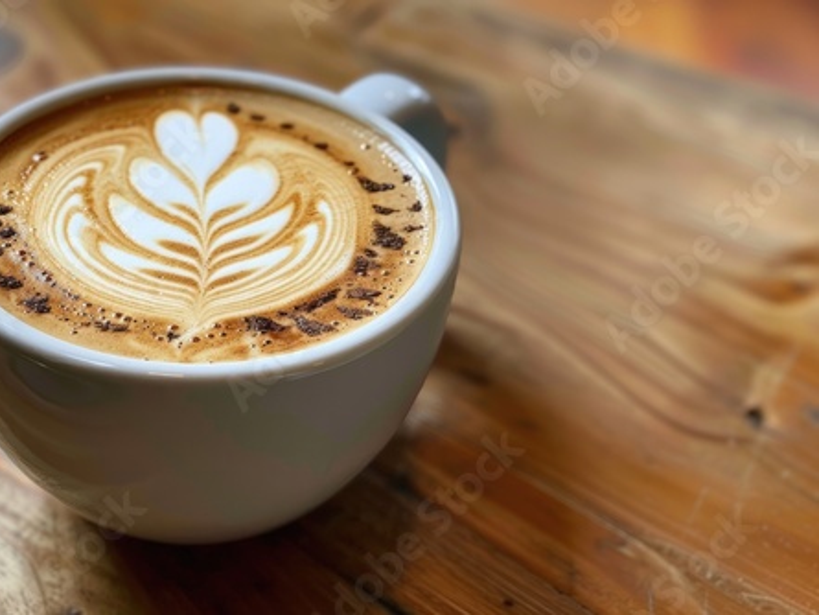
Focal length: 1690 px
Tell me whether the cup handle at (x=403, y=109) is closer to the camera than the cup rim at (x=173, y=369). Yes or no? No.
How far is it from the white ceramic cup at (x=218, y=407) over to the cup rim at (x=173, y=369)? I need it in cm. Estimated: 1.1 cm.
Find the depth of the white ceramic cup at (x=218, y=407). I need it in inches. 12.3 in or so.
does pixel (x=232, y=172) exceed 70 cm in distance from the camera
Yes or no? No.
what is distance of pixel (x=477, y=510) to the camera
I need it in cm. 37.5 cm.
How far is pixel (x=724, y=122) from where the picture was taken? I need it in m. Its depth is about 0.489 m.
